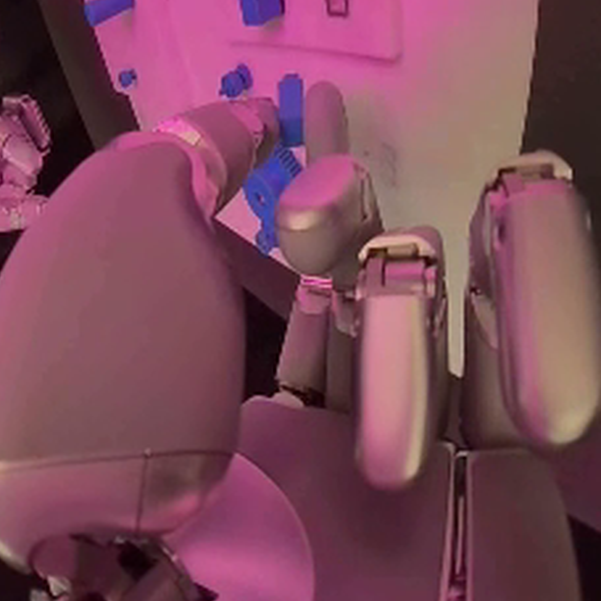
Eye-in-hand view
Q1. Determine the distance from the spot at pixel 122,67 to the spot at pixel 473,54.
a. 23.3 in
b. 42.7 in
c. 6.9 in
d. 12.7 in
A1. d

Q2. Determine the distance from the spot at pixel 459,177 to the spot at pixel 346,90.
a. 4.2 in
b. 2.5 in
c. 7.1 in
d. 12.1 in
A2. b

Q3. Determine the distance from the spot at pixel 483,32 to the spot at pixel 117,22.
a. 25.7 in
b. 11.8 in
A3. b

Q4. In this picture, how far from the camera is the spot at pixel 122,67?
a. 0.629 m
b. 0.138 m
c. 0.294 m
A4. c

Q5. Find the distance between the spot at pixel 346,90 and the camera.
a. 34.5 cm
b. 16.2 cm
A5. b

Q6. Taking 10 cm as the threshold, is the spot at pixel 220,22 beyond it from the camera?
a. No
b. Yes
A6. b

